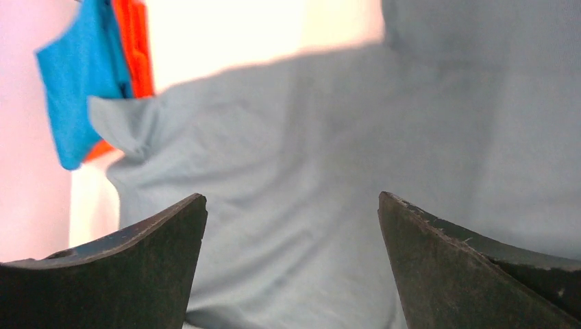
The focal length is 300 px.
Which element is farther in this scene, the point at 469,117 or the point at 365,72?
the point at 365,72

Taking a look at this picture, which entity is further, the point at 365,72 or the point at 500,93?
the point at 365,72

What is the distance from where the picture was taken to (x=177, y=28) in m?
0.362

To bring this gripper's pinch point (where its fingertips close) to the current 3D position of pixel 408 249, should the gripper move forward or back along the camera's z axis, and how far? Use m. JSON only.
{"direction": "back", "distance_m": 0.037}

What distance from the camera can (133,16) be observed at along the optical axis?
1.277 feet

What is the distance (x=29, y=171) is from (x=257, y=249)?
0.555 m

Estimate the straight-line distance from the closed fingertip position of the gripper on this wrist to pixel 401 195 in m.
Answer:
0.098

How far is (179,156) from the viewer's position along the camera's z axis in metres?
0.359

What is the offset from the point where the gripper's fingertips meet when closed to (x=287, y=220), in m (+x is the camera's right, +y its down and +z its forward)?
(-0.004, 0.032, 0.117)

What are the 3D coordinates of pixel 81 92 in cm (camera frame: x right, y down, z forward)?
(-29.8, -10.3, 41.0)

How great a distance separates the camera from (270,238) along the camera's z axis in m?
0.276

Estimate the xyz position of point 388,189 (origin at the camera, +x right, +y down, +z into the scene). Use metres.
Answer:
(0.069, 0.017, 0.214)

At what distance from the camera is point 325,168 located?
0.244m

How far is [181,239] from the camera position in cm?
11.6

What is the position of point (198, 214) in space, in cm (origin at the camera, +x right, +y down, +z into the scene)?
(-4.4, 2.3, 13.8)

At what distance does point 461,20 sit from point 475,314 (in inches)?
7.30

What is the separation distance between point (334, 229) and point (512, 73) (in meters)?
0.158

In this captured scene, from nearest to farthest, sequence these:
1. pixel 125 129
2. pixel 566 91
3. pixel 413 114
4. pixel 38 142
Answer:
1. pixel 566 91
2. pixel 413 114
3. pixel 125 129
4. pixel 38 142

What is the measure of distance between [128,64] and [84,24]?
0.099 m

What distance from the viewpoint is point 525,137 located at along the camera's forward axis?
0.554 feet

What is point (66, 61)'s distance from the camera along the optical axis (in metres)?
0.470

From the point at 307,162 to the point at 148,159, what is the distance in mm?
254

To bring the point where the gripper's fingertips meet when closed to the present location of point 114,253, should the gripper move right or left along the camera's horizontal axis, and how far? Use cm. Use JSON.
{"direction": "left", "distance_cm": 4.6}

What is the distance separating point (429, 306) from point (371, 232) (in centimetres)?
12.7

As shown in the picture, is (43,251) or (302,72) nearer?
(302,72)

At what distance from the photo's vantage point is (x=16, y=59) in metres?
0.530

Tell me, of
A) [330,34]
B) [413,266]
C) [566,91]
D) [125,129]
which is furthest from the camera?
[125,129]
